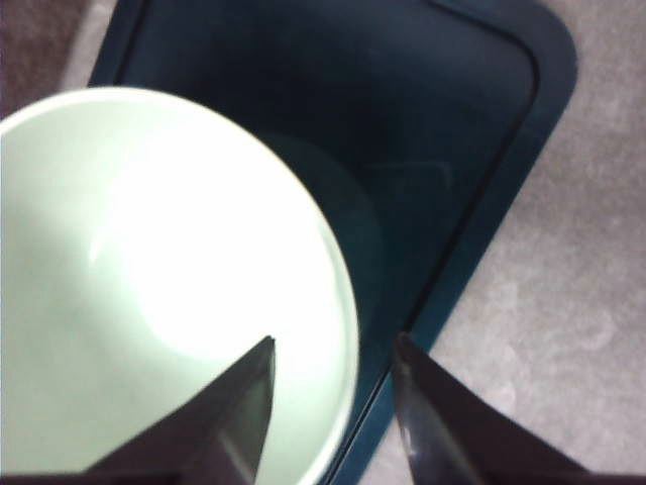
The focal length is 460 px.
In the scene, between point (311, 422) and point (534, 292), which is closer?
point (311, 422)

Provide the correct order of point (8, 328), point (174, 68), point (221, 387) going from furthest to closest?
1. point (174, 68)
2. point (8, 328)
3. point (221, 387)

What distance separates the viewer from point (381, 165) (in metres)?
0.163

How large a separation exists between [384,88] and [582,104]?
6.7cm

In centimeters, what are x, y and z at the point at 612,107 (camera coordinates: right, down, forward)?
(9.3, -4.4, 15.3)

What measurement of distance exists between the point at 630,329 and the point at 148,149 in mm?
175

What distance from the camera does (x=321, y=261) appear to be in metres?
0.130

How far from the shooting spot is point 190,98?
171mm

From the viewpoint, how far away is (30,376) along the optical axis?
0.493 ft

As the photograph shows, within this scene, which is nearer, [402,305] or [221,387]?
[221,387]

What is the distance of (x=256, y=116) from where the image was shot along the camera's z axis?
168 mm

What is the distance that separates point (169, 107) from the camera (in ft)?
0.391

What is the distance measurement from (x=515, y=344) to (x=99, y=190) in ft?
0.518

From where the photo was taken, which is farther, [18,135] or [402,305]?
[402,305]

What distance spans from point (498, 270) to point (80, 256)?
0.152 metres

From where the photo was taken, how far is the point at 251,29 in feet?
0.540

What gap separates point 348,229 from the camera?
0.551 feet

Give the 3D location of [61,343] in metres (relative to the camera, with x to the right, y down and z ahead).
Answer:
(-0.095, 0.036, 0.161)

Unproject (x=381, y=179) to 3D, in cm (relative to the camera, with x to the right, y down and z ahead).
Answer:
(1.8, -2.2, 16.4)

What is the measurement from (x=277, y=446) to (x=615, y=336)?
0.123 metres

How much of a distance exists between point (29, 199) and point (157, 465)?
4.43 inches

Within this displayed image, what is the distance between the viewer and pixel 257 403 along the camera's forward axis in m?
0.102

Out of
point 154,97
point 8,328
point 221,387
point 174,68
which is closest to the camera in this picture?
point 221,387
